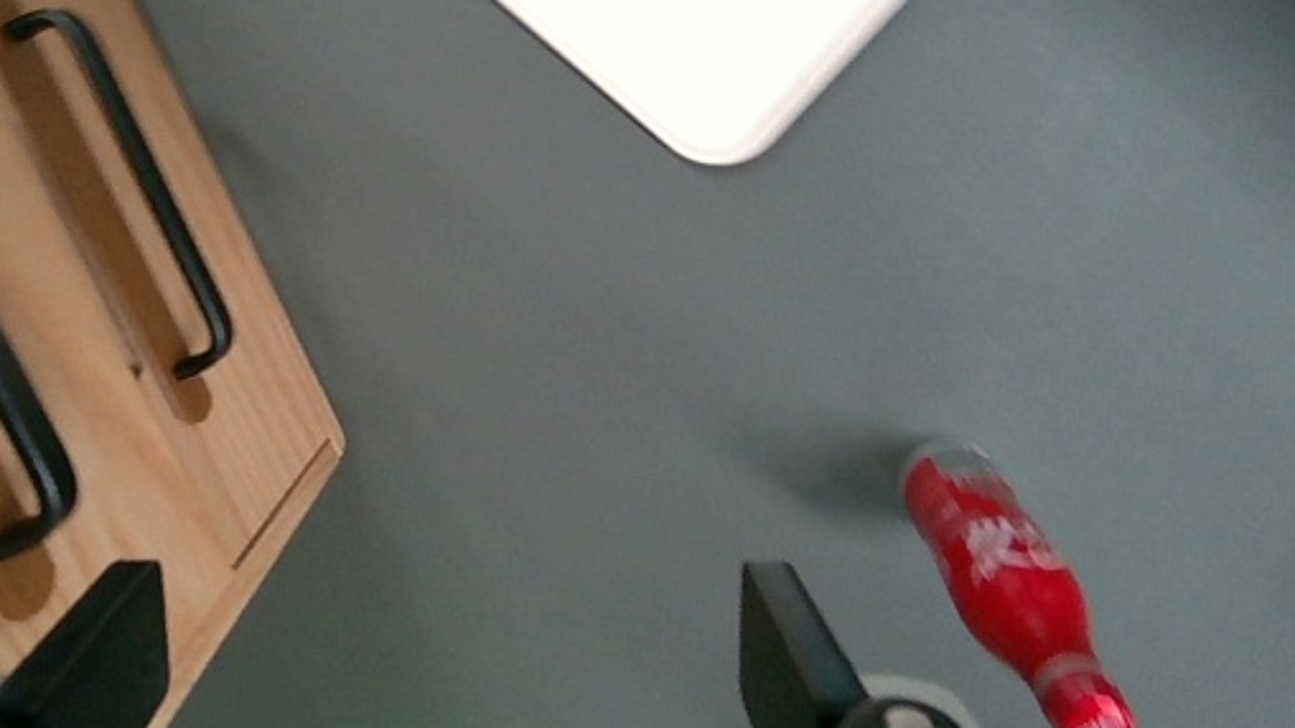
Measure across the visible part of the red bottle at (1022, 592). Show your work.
Actual size ≈ 5.3 cm
Edges: (970, 631), (1064, 561)
Apparent size = √((1064 - 970)² + (631 - 561)²) = 117 px
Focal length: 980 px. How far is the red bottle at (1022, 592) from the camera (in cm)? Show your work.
Distance = focal length × actual size / apparent size = 980 × 5.3 / 117 = 44.4 cm
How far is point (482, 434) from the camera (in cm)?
57.3
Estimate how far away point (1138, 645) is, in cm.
55.0
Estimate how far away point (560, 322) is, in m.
0.549
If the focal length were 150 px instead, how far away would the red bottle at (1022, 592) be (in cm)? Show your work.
Distance = focal length × actual size / apparent size = 150 × 5.3 / 117 = 6.8 cm
